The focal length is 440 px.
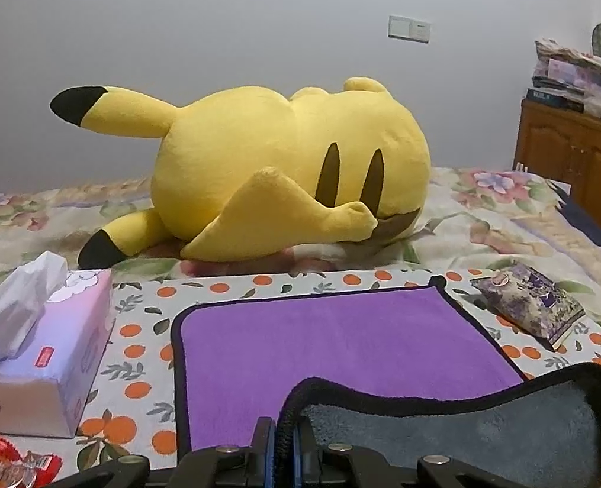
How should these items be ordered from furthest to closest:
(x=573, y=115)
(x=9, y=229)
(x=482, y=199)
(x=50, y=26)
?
(x=573, y=115)
(x=50, y=26)
(x=482, y=199)
(x=9, y=229)

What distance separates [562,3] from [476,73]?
64.5 cm

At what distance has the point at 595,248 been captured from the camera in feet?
2.39

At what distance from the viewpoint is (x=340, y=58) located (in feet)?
5.00

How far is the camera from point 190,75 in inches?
56.46

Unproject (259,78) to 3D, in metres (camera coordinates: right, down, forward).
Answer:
(-0.141, -0.597, 1.494)

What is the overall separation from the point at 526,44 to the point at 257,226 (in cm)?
177.2

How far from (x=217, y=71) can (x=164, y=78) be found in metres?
0.18

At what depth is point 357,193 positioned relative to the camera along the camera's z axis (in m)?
0.56

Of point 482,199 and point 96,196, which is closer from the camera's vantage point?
point 96,196

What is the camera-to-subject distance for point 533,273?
477mm

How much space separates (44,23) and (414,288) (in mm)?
1512

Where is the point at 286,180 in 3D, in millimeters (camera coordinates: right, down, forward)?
(-14, -67, 461)

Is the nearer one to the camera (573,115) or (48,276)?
(48,276)

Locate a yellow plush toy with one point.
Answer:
(283,170)

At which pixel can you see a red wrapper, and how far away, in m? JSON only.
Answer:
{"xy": [5, 472], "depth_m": 0.197}

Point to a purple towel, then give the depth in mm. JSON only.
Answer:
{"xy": [331, 342], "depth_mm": 371}

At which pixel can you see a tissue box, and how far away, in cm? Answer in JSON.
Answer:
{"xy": [41, 365], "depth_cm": 23.6}

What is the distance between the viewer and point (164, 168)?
0.52 m

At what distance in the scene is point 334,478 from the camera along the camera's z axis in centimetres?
9.1

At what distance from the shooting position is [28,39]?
1219 millimetres
